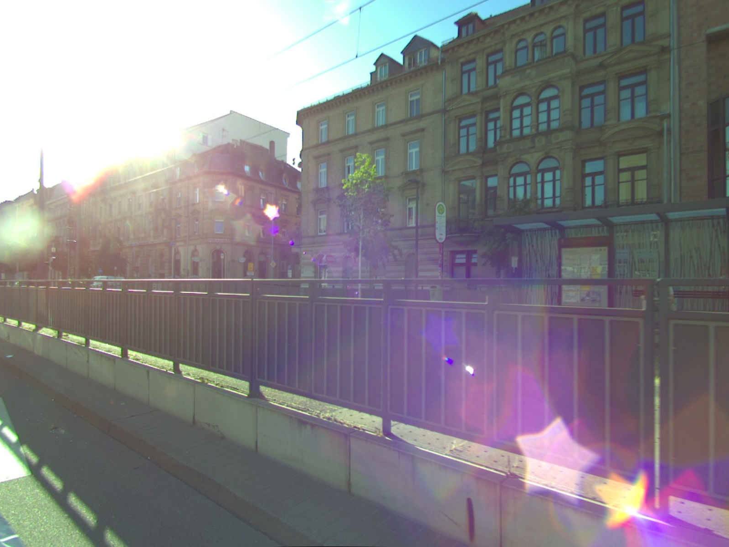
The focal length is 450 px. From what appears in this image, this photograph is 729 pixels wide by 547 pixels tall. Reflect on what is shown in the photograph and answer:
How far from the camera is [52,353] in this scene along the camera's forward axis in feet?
23.1

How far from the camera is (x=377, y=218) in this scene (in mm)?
17448

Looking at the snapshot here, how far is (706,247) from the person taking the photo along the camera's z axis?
11.4 m

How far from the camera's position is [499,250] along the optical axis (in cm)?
2280

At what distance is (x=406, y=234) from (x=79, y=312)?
87.5ft

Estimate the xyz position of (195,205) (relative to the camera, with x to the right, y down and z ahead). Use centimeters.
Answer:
(-1935, -751, 5055)

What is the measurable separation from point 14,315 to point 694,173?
26.9m

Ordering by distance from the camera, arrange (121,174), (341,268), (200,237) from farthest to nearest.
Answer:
(121,174) > (200,237) > (341,268)

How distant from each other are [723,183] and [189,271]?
46461 millimetres

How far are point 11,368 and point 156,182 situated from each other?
54.9 metres

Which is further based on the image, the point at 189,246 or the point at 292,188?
the point at 292,188

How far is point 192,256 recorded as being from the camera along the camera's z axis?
165 ft

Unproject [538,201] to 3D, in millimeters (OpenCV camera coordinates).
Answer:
(9554, -3846, 25787)

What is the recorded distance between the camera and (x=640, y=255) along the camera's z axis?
12.2 metres

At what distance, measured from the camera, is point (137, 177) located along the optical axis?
60066 mm

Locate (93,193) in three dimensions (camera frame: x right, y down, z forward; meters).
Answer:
(-42.77, -12.22, 68.76)

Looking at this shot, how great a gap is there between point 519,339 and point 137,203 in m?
60.7

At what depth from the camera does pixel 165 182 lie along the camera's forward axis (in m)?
53.6

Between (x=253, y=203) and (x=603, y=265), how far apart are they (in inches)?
1759

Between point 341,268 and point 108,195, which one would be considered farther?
point 108,195

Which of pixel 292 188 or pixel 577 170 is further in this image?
pixel 292 188

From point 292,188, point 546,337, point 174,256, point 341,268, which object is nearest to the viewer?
point 546,337

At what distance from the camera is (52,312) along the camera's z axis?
7689 millimetres
